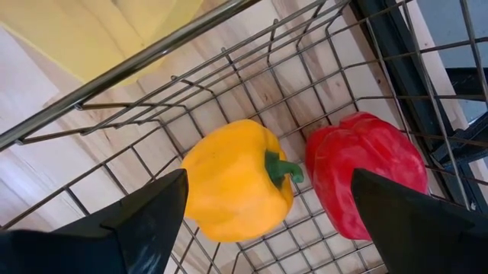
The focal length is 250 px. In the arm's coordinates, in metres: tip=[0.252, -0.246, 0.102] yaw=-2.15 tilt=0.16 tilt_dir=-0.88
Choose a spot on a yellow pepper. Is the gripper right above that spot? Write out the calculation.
Yellow pepper: at (238, 167)
Where the gripper would land: (263, 159)
Error right in the picture ~ -0.014 m
Error up in the picture ~ -0.003 m
Picture right, in the arm's axes = (cos(yaw), sin(yaw)) = (cos(-2.15), sin(-2.15)) = (-0.547, -0.837)
Picture up, in the arm's axes = (-sin(yaw), cos(yaw)) = (0.837, -0.547)
Move = error right * picture right + error up * picture up = -0.014 * (-0.547, -0.837) + (-0.003) * (0.837, -0.547) = (0.005, 0.013) m
Target = tip + move = (0.252, -0.246) + (0.005, 0.013) = (0.257, -0.233) m
Length of the move = sqrt(0.005**2 + 0.013**2) = 0.014 m
Lined up (within 0.02 m)? 0.014 < 0.02, so yes
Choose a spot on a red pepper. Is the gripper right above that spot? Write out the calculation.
Red pepper: at (364, 144)
Where the gripper would land: (263, 159)
Error right in the picture ~ 0.063 m
Error up in the picture ~ 0.006 m
Picture right, in the arm's axes = (cos(yaw), sin(yaw)) = (cos(-2.15), sin(-2.15)) = (-0.547, -0.837)
Picture up, in the arm's axes = (-sin(yaw), cos(yaw)) = (0.837, -0.547)
Move = error right * picture right + error up * picture up = 0.063 * (-0.547, -0.837) + 0.006 * (0.837, -0.547) = (-0.029, -0.056) m
Target = tip + move = (0.252, -0.246) + (-0.029, -0.056) = (0.223, -0.302) m
Length of the move = sqrt((-0.029)**2 + (-0.056)**2) = 0.063 m
Lined up (within 0.02 m)? 0.063 >= 0.02, so no
